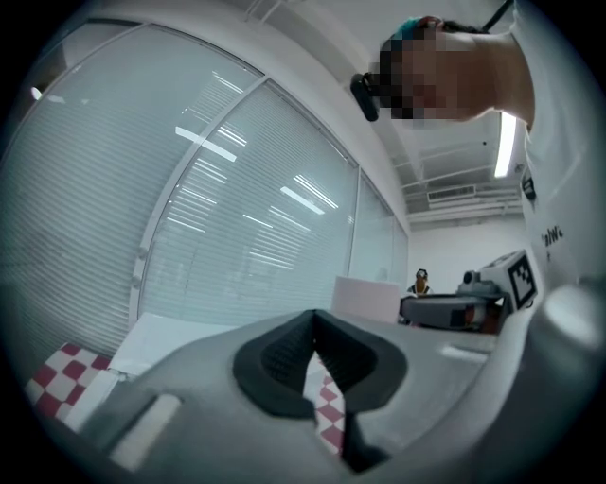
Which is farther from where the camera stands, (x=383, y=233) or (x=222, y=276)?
(x=383, y=233)

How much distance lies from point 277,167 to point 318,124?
71.3cm

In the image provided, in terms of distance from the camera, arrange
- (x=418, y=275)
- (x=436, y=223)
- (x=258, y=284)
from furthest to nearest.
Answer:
1. (x=436, y=223)
2. (x=418, y=275)
3. (x=258, y=284)

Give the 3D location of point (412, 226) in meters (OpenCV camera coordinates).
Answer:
(2.739, -0.378, 3.126)

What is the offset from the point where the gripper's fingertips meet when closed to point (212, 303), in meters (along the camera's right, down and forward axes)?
(-0.407, 0.220, 0.419)

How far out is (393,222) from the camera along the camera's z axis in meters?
2.164

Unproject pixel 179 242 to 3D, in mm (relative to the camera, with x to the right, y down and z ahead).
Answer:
(-496, 5, 461)

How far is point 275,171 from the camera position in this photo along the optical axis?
773 mm

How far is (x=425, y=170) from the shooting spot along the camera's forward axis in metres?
2.313

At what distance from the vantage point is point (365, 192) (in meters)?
1.516

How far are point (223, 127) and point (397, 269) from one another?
2.838 m

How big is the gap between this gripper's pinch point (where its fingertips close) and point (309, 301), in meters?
0.846

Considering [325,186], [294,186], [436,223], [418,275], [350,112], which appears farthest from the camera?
[436,223]

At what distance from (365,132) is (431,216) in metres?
2.373

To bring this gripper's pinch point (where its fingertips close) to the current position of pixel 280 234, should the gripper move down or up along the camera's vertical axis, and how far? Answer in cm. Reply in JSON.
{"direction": "up", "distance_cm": 8.8}

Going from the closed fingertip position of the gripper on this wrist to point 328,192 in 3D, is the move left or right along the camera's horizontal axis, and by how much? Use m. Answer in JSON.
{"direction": "right", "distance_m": 0.176}

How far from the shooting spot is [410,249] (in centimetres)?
298.1

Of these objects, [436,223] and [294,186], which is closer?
[294,186]

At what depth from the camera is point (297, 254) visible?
852 mm

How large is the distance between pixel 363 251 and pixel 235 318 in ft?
4.064

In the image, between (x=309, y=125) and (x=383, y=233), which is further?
(x=383, y=233)

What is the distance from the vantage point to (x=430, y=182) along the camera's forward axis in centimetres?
248.1

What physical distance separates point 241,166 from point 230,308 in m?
0.694

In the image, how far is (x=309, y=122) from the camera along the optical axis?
1000 mm

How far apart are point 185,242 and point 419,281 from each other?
2943mm

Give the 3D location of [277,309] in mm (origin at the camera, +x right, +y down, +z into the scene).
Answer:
(-147, 380, 738)

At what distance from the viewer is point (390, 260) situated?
1965mm
